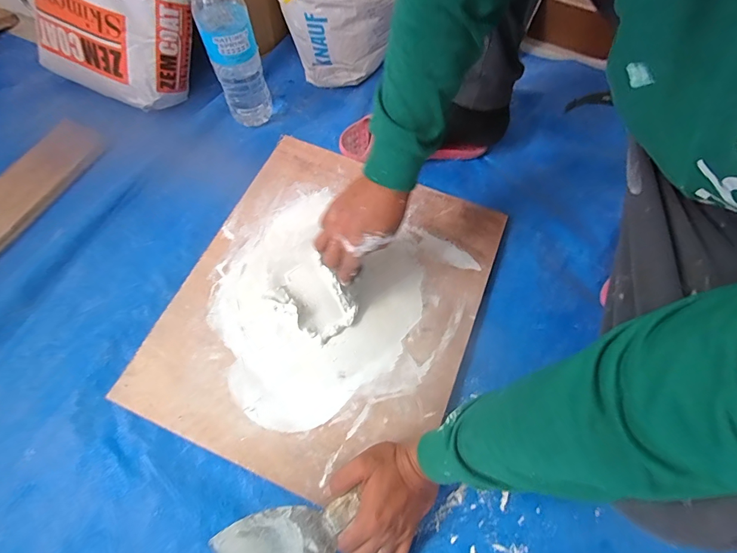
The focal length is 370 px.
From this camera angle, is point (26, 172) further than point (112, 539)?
Yes

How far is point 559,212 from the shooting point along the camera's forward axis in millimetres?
640

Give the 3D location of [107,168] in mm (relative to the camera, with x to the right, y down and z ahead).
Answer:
(-457, -189, 654)

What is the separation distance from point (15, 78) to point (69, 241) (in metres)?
0.452

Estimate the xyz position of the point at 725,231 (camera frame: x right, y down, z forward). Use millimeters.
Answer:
(320, -40, 335)

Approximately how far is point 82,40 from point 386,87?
584mm

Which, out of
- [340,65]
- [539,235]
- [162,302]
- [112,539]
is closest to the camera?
[112,539]

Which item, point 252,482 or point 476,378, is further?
point 476,378

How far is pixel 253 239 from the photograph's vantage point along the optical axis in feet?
1.953

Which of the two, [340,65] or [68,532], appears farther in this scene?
[340,65]

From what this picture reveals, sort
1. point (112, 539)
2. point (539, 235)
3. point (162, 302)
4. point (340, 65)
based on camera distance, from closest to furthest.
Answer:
point (112, 539) < point (162, 302) < point (539, 235) < point (340, 65)

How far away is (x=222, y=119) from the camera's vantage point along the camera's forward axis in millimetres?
710

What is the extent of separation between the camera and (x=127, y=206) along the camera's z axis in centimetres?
62.6

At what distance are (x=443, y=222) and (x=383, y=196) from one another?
0.682 feet

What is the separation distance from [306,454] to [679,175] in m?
0.481

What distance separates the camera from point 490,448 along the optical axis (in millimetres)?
345

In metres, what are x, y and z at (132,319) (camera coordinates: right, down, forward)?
(-0.348, 0.063, 0.551)

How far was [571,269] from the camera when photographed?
1.972 ft

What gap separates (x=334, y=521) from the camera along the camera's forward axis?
1.339 ft

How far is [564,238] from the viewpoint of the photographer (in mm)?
617

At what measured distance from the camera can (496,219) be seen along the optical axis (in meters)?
0.630

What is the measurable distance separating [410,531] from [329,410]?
16.7 cm

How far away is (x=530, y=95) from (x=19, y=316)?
94.3 centimetres
